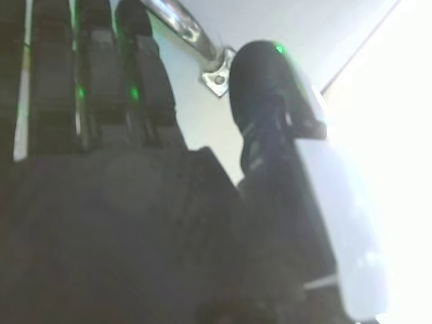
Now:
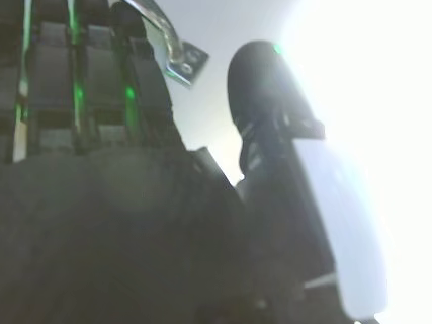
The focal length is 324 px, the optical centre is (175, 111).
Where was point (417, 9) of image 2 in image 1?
out of view
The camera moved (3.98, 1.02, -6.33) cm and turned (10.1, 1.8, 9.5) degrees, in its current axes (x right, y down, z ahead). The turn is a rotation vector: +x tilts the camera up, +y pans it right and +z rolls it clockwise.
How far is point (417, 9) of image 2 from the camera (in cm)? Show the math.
Match in image 1: out of view, so can't triangulate
Depth by eye ≈ 50.3 cm
